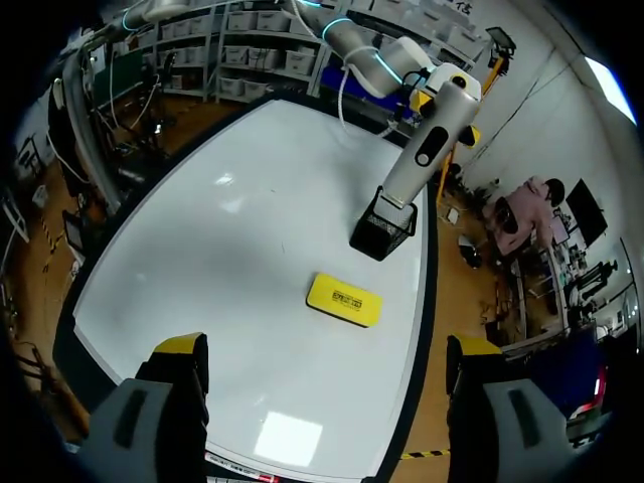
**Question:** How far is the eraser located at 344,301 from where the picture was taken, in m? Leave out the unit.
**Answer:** 0.300

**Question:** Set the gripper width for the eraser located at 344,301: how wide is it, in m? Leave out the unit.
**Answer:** 0.053

